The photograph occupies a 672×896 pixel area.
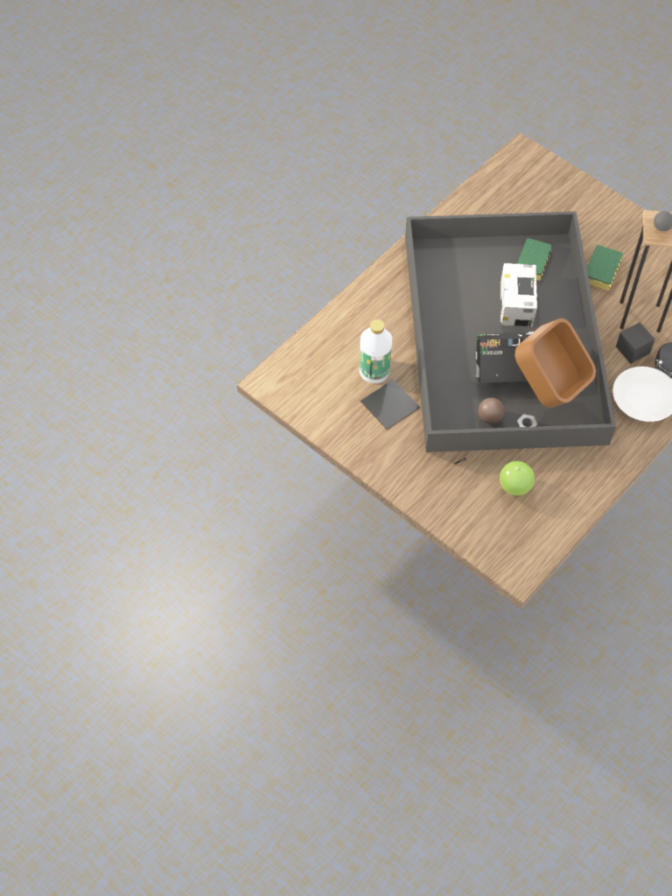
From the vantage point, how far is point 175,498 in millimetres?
3578

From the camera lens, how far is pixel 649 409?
9.704 ft

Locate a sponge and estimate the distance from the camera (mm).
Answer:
(535, 255), 3149 mm

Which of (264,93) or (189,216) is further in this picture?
(264,93)

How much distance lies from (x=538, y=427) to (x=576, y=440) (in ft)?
0.330

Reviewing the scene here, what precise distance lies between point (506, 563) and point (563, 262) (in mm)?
809

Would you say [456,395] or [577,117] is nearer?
[456,395]

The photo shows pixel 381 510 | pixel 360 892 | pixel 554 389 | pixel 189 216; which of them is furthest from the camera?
pixel 189 216

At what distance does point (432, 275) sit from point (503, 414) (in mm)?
432

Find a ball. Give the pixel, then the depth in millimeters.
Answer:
[491,410], 2893 millimeters

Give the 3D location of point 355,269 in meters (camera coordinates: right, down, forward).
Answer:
(0.058, -0.528, 3.983)

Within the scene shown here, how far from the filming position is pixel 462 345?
9.993 feet

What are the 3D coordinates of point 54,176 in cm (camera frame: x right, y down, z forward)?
(-87.3, -84.3, 416.8)

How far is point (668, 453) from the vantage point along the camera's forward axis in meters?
3.659

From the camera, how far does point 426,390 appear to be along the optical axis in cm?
289.4

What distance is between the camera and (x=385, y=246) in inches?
158.68

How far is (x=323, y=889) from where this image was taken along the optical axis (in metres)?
3.052

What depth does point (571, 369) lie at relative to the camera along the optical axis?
292.6 centimetres

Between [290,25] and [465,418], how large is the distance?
2130 mm
